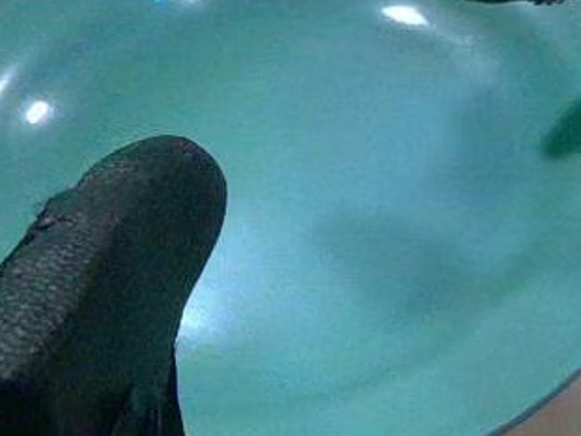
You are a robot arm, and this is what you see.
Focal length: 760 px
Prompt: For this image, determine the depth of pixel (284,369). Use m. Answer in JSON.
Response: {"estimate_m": 0.180}

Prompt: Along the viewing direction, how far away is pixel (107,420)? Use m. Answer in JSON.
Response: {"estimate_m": 0.076}

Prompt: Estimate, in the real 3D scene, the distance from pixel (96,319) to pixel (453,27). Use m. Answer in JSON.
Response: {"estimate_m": 0.193}

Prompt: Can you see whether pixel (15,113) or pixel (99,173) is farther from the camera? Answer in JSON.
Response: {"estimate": "pixel (15,113)"}

